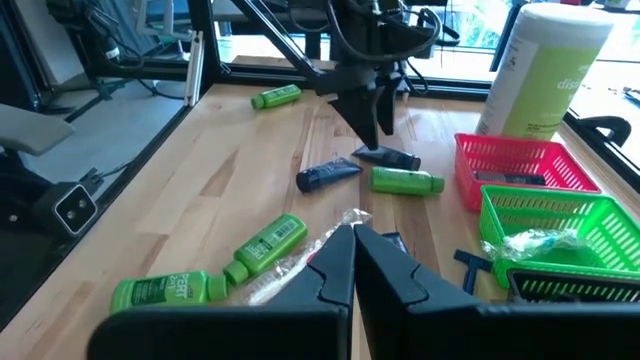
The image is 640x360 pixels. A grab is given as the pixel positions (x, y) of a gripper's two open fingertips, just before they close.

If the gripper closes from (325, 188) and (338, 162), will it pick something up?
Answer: No

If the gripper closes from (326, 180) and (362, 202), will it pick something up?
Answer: No

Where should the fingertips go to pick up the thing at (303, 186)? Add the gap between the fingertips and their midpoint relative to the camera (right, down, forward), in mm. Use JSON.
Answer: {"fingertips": [[317, 161], [339, 193]], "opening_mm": 78, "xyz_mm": [2, -4, 457]}

